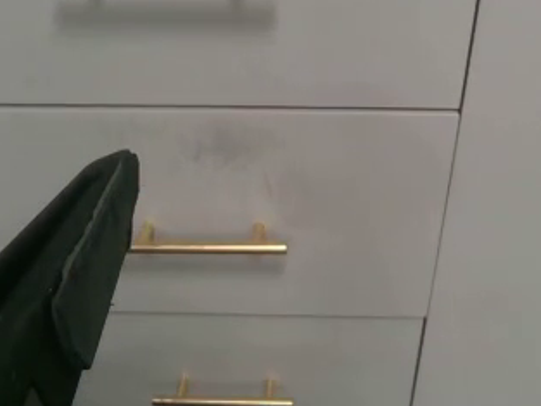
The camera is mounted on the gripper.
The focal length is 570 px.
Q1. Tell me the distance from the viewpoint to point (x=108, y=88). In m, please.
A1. 0.419 m

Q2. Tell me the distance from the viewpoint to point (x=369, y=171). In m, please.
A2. 0.444 m

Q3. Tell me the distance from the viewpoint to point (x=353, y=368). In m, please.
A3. 0.606 m

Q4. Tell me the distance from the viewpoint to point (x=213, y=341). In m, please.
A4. 0.594 m

